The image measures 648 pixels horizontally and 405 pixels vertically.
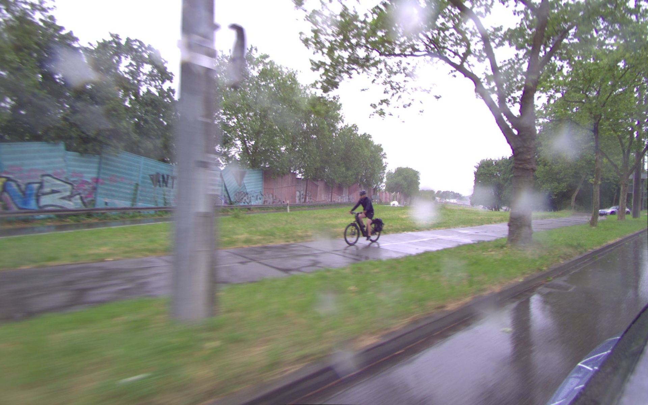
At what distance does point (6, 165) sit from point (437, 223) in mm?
24062

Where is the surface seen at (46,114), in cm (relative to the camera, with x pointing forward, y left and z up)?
(2214, 1807, 534)

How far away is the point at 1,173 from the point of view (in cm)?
1766

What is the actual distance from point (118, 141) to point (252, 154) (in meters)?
16.5

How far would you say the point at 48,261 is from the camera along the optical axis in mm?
7283

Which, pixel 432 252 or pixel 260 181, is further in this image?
pixel 260 181

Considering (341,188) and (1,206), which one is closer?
(1,206)

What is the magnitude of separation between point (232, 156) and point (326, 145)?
47.8 feet

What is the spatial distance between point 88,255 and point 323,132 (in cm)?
4269

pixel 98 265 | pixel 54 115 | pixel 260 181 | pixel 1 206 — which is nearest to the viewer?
pixel 98 265

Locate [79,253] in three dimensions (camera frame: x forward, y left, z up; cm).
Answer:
(819, 587, -130)

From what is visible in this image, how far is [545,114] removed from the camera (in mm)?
19675

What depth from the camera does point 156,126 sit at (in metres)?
31.4

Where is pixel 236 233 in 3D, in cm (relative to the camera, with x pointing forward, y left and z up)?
(1337, 333, -133)

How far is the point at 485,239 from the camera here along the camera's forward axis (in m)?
12.3

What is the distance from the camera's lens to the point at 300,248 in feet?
32.3

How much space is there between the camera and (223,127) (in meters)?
35.7

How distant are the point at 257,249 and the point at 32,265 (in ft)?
16.3

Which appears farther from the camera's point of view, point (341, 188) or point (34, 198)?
point (341, 188)

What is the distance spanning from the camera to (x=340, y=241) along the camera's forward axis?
1174 centimetres

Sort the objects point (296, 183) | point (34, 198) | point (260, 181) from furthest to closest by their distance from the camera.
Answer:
point (296, 183)
point (260, 181)
point (34, 198)

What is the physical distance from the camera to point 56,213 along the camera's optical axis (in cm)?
1891

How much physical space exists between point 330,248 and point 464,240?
234 inches
